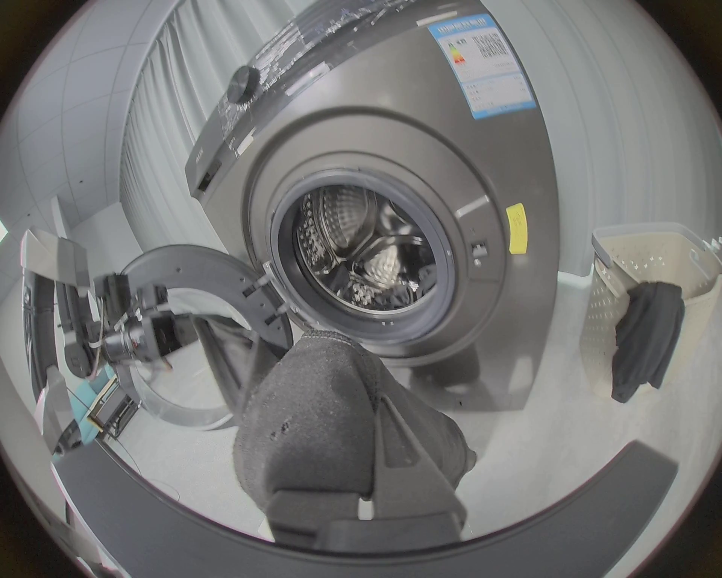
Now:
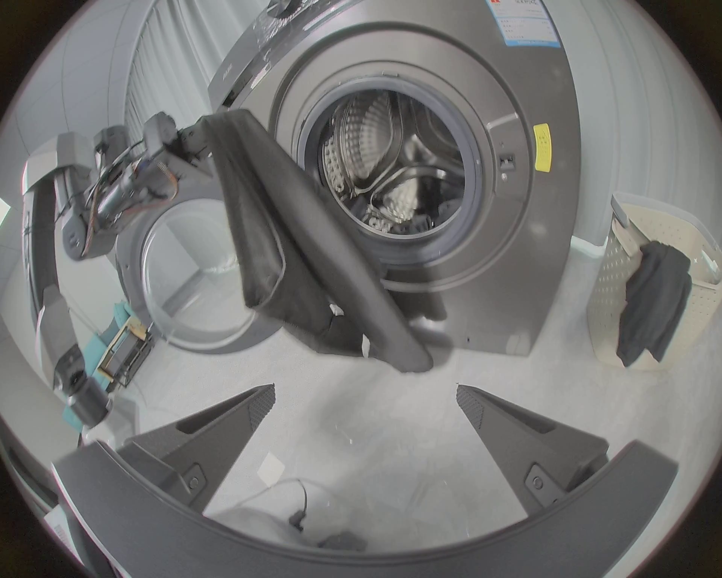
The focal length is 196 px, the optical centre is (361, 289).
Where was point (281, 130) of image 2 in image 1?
[254, 219]
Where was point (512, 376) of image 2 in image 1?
[510, 431]
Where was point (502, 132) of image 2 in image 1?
[472, 219]
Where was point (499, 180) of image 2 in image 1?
[472, 267]
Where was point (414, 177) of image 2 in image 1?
[393, 245]
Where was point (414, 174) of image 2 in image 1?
[392, 242]
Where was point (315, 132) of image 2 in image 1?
[286, 223]
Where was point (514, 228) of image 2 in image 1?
[492, 307]
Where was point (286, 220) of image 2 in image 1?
moved
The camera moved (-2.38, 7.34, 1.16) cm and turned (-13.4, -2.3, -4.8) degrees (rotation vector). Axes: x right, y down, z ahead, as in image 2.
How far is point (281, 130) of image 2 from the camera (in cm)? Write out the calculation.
Match in image 1: (254, 219)
Lens distortion: too large to triangulate
Estimated depth ≈ 28.6 cm
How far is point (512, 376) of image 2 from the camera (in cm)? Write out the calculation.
Match in image 1: (510, 431)
Lens distortion: too large to triangulate
Estimated depth ≈ 38.6 cm
